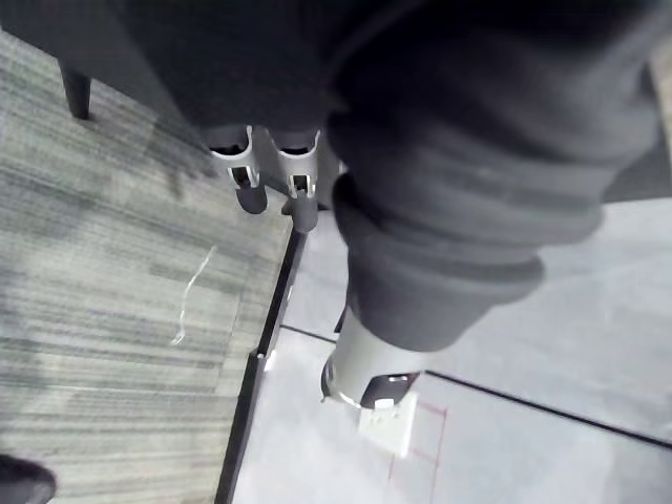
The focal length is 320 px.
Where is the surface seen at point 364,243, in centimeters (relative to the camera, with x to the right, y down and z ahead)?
(0.4, -0.4, 6.5)

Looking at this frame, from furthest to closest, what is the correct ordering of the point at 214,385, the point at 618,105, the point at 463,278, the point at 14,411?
the point at 214,385 > the point at 14,411 > the point at 463,278 > the point at 618,105

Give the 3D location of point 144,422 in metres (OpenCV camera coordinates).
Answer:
(-0.445, 0.351, 0.696)

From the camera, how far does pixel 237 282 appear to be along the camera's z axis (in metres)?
0.826

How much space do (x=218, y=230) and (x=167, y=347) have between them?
29.3cm

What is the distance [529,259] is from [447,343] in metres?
0.034

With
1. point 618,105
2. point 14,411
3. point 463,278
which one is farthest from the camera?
point 14,411

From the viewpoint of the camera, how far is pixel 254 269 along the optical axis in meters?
0.862

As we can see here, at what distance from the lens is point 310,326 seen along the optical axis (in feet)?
2.560

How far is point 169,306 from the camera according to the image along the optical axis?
0.709m

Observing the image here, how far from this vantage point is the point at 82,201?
0.575 meters

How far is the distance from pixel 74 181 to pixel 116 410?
18.19 inches

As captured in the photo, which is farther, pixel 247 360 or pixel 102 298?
pixel 247 360

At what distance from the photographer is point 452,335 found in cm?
8.3

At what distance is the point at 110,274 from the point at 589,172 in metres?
0.759

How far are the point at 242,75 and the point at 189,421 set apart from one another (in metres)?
0.892

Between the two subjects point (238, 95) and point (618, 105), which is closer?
point (618, 105)

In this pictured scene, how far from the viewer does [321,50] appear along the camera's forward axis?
5.5 cm

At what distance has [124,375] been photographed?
0.657 metres

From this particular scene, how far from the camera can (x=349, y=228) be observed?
6.7 cm

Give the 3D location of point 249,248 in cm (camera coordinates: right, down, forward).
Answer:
(-25.8, -4.2, 84.5)

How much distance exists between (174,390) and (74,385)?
0.195m

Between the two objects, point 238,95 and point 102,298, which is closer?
point 238,95
